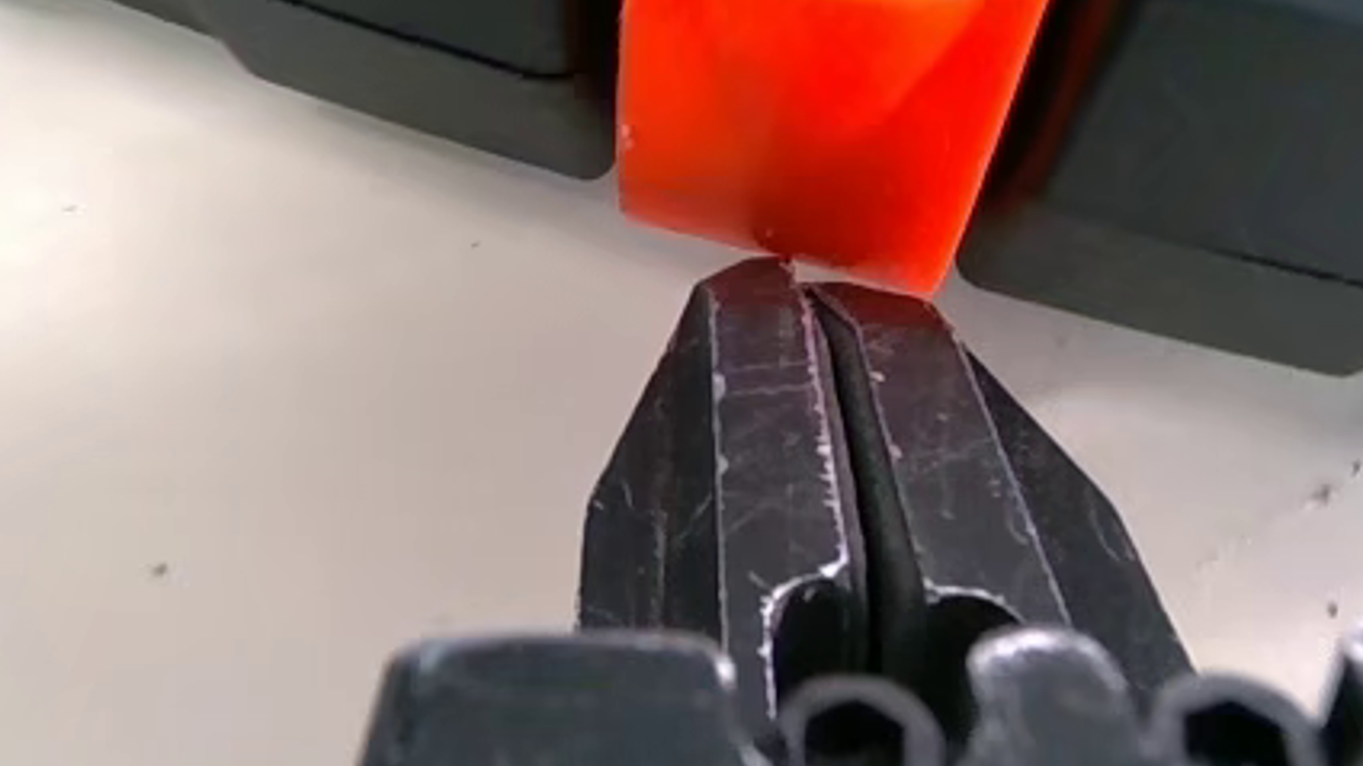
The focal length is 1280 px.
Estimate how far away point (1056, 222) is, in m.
0.092
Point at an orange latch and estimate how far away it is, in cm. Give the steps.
Location: (832, 56)
Edges: (620, 5), (1014, 96)
Apparent size = sqrt((1014 - 620)^2 + (96 - 5)^2) = 404 px
Physical size: about 2.3 cm
Distance = focal length * physical size / apparent size = 1280 * 2.3 / 404 = 7.3 cm
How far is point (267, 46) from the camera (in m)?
0.111
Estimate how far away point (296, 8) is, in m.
0.097
